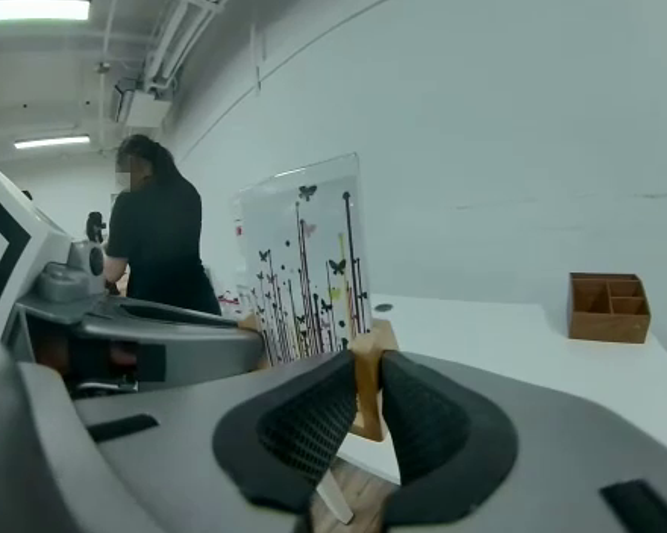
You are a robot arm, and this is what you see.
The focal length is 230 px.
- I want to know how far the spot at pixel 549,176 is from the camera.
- About 531 millimeters.
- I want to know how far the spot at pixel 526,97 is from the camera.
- About 486 millimeters.
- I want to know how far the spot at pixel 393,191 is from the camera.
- About 940 millimeters.
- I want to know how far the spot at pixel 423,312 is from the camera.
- About 697 millimeters.
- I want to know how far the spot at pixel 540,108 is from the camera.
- About 470 millimeters.
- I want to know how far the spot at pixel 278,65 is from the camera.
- About 1166 millimeters.
